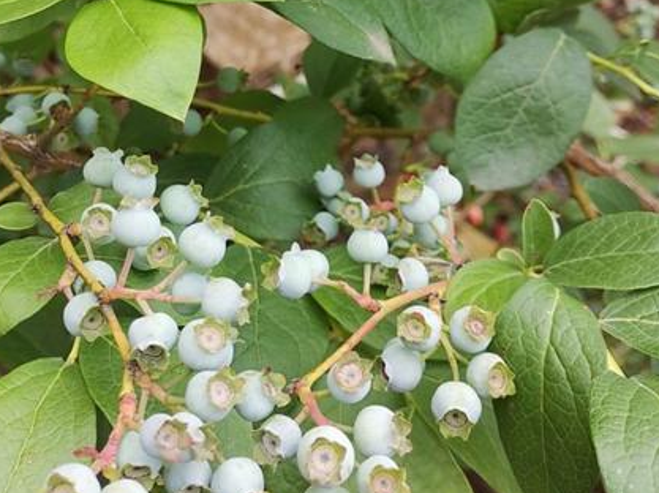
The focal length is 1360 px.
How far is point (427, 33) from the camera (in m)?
0.297
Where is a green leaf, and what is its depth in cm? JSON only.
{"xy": [550, 398], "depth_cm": 23.9}
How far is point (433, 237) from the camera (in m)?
0.270
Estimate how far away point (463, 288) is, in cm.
24.7
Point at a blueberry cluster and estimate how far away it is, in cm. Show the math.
Location: (258, 394)
Edges: (49, 474), (490, 313)
Size in the image = sqrt((490 - 49)**2 + (474 - 313)**2) = 469 px
Physical size ~ 7.9 cm
Distance from the camera = focal length * physical size / size in the image = 1360 * 7.9 / 469 = 22.9 cm
